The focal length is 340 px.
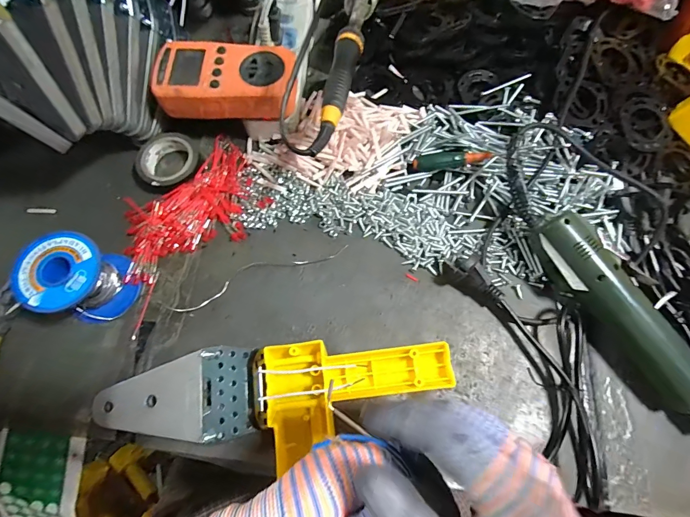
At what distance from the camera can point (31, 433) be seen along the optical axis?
0.28m

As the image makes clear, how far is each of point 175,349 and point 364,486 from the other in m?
0.21

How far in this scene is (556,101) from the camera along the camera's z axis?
1.185ft

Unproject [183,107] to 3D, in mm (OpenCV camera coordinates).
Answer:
(-150, -140, 320)

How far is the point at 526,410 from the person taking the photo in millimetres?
292

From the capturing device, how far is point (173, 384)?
273 mm

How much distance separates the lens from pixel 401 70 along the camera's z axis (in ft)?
1.32

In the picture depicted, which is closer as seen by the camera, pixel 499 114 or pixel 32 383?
pixel 32 383

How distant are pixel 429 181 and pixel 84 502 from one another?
1026mm

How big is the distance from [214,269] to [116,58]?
0.20m

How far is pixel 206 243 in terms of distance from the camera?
33.1 cm

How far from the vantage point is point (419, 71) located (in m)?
0.40

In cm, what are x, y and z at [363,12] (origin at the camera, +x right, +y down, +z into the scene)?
(1.9, -24.1, 33.7)

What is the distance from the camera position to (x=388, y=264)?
0.33m

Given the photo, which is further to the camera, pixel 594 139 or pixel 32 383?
pixel 594 139

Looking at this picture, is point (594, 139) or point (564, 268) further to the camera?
point (594, 139)

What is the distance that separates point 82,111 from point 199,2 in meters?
0.24

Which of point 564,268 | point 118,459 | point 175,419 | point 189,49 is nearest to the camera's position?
point 175,419

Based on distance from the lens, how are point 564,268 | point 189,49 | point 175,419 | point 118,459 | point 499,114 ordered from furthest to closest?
point 118,459 → point 499,114 → point 189,49 → point 564,268 → point 175,419

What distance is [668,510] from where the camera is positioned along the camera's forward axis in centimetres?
27.0

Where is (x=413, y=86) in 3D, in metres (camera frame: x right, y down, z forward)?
(0.080, -0.199, 0.399)

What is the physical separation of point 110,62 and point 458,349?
38.2 cm

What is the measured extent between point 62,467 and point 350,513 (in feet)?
0.85
